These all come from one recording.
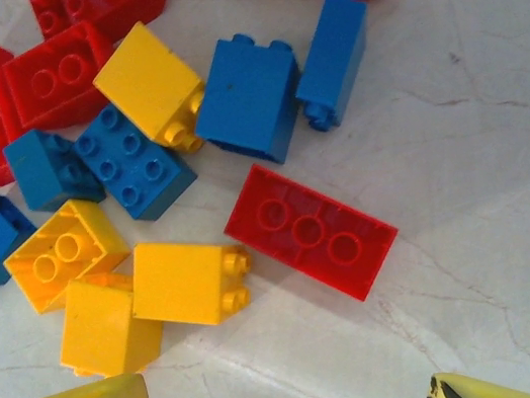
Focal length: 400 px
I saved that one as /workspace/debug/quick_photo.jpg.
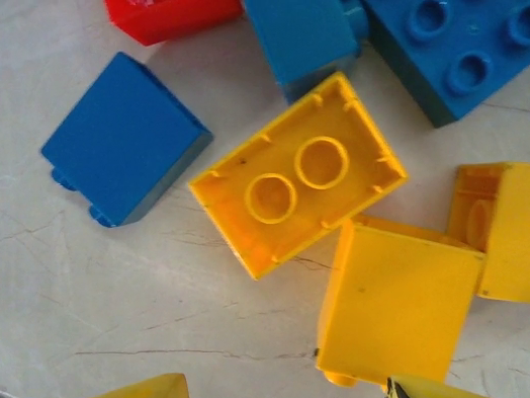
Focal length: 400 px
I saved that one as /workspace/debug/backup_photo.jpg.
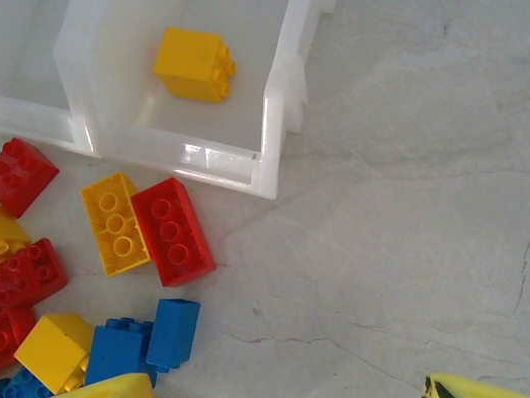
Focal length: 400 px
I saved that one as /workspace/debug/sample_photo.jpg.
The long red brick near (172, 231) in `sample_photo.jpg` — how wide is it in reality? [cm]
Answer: Something like 3.6 centimeters.
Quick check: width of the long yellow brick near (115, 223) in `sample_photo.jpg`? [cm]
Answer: The long yellow brick near (115, 223) in `sample_photo.jpg`: about 3.0 centimeters.
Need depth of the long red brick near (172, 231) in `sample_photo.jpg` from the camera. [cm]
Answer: Its depth is about 25.5 centimeters.
